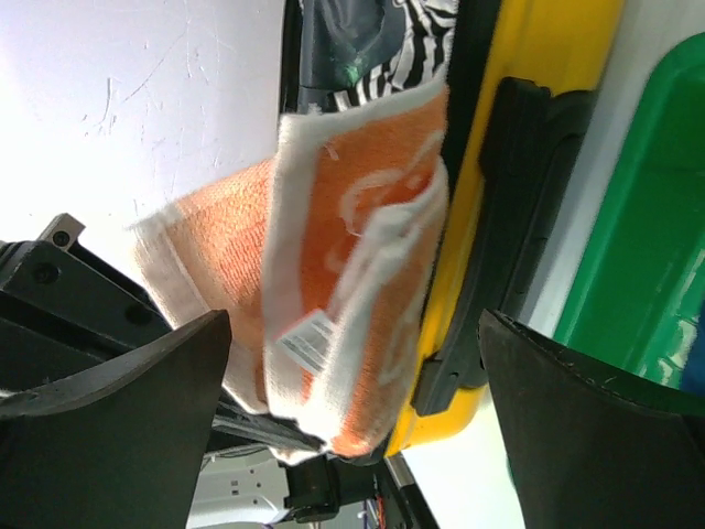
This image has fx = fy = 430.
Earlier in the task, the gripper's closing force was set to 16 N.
How far is the towel at (364, 254) from where the picture was taken?
Answer: 120 millimeters
How far is the surface at (315, 324) from me, looking through this camera?
Answer: 123 millimeters
I want to know how far the surface at (320, 79) is from the camera.
Answer: 547 millimeters
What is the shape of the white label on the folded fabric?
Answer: Roughly rectangular.
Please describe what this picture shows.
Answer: Between the dark fingers of a gripper, a folded orange and white towel rests against a yellow and black container, with a green plastic tray or bin to the right and a pale surface around them.
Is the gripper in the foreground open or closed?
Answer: The gripper is open.
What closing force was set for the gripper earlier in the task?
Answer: The gripper's closing force was set to 16 N.
